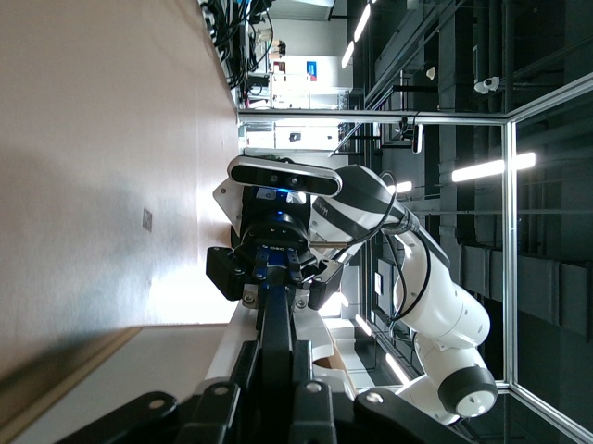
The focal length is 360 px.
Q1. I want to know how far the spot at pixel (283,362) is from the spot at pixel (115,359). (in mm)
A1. 234

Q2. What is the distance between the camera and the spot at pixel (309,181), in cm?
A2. 28.2

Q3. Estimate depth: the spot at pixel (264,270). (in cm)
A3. 23.6

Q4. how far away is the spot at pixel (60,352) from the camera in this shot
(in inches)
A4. 10.3

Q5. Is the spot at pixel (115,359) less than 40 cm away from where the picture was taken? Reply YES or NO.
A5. YES

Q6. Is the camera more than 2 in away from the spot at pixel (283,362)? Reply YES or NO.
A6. YES

